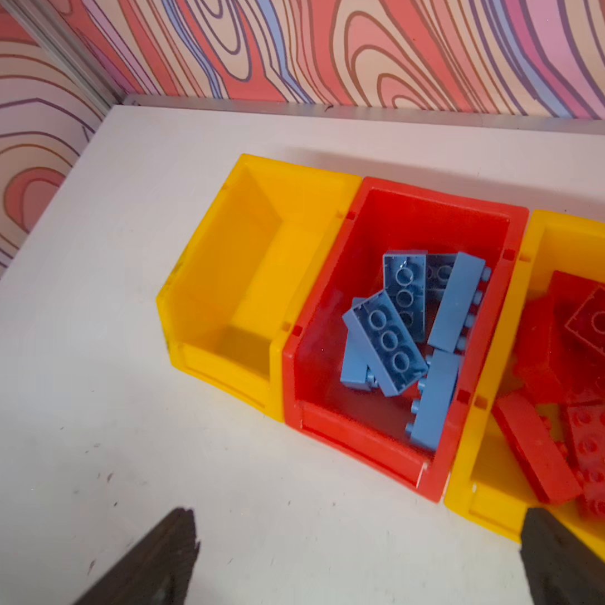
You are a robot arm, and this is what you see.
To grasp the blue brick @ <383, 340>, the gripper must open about 0.04 meters.
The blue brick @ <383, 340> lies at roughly 0.27 meters from the camera.
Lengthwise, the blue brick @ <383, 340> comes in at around 0.06 meters.
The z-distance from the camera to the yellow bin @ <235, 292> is 0.35 meters.
